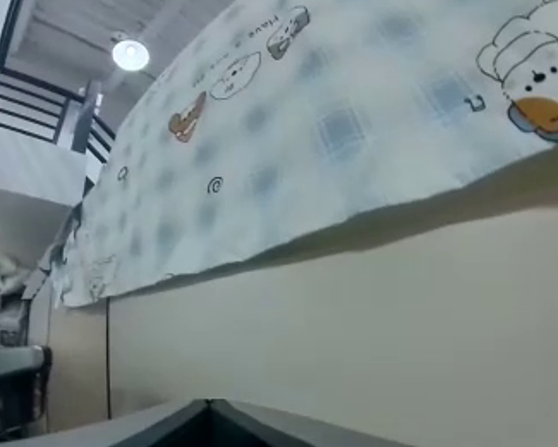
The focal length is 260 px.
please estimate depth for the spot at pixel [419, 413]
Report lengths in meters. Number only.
0.122
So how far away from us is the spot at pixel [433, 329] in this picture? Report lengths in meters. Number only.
0.136
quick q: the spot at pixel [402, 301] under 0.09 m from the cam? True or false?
False.
